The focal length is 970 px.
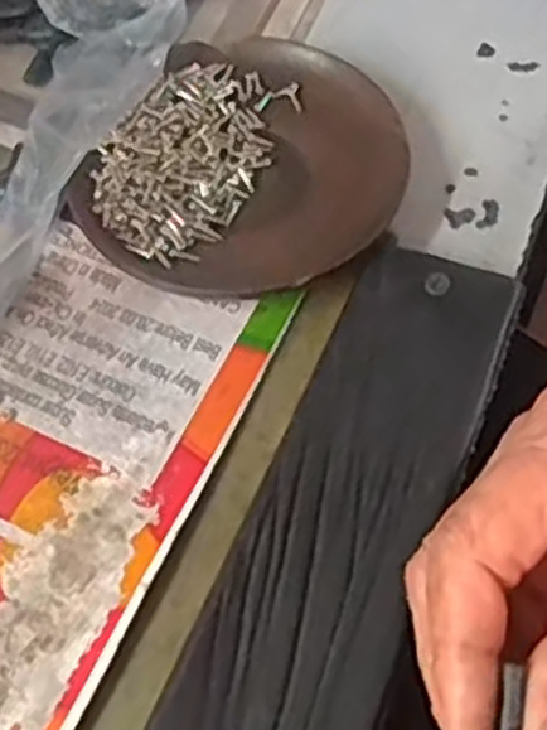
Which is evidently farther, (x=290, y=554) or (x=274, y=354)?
(x=274, y=354)

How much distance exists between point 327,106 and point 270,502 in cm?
15.0

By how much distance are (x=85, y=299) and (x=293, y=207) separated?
0.08m

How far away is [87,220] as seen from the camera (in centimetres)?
31.8

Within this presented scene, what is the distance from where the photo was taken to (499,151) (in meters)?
0.34

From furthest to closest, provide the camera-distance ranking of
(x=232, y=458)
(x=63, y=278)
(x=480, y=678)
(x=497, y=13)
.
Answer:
(x=497, y=13) > (x=63, y=278) > (x=232, y=458) > (x=480, y=678)

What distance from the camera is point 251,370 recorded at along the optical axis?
303 millimetres

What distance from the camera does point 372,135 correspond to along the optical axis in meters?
0.33

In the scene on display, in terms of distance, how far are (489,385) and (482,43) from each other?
0.15 m

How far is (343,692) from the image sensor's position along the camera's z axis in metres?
0.25

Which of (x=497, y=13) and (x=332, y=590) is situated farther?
(x=497, y=13)

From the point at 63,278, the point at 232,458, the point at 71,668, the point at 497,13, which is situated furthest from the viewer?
the point at 497,13

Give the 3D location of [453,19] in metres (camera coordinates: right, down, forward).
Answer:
(0.072, -0.138, 0.378)

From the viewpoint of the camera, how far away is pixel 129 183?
0.33 metres

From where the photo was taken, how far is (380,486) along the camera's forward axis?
27.7 centimetres

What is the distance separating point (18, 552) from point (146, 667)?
49 millimetres

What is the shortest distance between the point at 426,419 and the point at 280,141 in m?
0.12

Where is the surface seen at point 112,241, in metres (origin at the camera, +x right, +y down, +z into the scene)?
(-0.052, -0.040, 0.311)

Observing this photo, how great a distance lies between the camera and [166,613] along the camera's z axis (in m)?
0.27

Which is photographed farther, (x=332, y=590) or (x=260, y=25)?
(x=260, y=25)

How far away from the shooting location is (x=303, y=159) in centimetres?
34.0

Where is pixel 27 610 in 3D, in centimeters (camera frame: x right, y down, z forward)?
(-6.7, 6.6, 27.2)

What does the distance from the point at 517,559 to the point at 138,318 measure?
146mm
